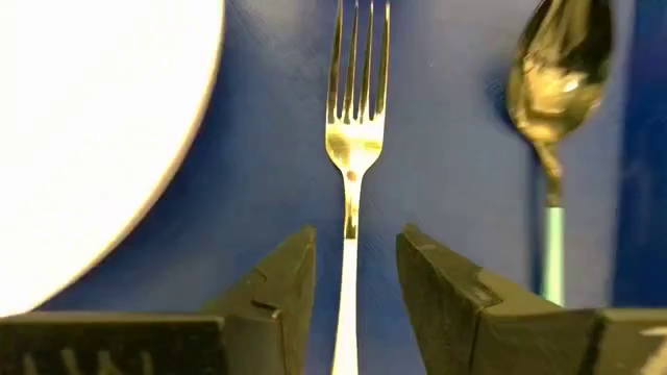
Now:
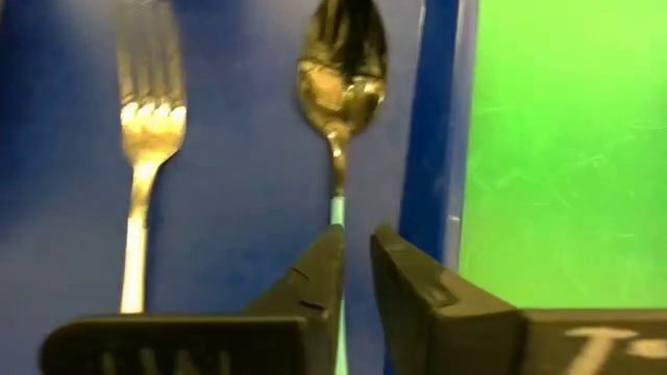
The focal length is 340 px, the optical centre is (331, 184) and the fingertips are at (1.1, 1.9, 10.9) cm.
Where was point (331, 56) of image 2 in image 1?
[553, 55]
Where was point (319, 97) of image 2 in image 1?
[534, 99]
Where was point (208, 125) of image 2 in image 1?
[405, 128]
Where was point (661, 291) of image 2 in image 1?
out of view
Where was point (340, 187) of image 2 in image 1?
[554, 196]
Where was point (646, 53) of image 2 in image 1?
out of view
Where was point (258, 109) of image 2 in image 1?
[455, 115]
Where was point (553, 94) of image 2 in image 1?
out of view
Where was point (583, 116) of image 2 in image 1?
out of view
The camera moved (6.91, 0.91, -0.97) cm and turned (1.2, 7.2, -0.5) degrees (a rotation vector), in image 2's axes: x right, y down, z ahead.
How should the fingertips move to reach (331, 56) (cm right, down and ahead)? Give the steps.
In image 1: (553, 55)
Lens distortion: small
Corrected for the turn = (553, 55) rotated by (-1.2, -7.2, 0.5) degrees = (496, 73)
Shift in x = 496 - 331 = 165 px
Pixels from centre = 496 - 331 = 165 px
Depth = (focal length · move right - pixels from centre · move ahead) / shift = (340 · 6.91 - 165 · (-0.97)) / 165 = (2349.4 - (-160.05)) / 165 = 2509.45 / 165 = 15.2 cm
Right of the camera = (x - centre x) · depth / focal length = (331 - 331) · 15.2 / 340 = 0.0 cm
Down from the camera = (y - centre y) · depth / focal length = (56 - 184) · 15.2 / 340 = -5.7 cm
Offset = (right, down, depth) - fingertips = (0.0, -5.7, 15.2) - (1.1, 1.9, 10.9) = (-1.1, -7.6, 4.3) cm
Would closing now pinch that exact spot? no
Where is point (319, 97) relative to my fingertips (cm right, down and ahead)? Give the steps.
In image 1: (534, 99)
Lens distortion: small
Corrected for the turn = (534, 99) rotated by (-1.2, -7.2, 0.5) degrees = (480, 113)
Shift in x = 480 - 319 = 161 px
Pixels from centre = 480 - 331 = 149 px
Depth = (focal length · move right - pixels from centre · move ahead) / shift = (340 · 6.91 - 149 · (-0.97)) / 161 = (2349.4 - (-144.53)) / 161 = 2493.93 / 161 = 15.5 cm
Right of the camera = (x - centre x) · depth / focal length = (319 - 331) · 15.5 / 340 = -0.5 cm
Down from the camera = (y - centre y) · depth / focal length = (97 - 184) · 15.5 / 340 = -4.0 cm
Offset = (right, down, depth) - fingertips = (-0.5, -4.0, 15.5) - (1.1, 1.9, 10.9) = (-1.6, -5.9, 4.6) cm
Would closing now pinch that exact spot? no
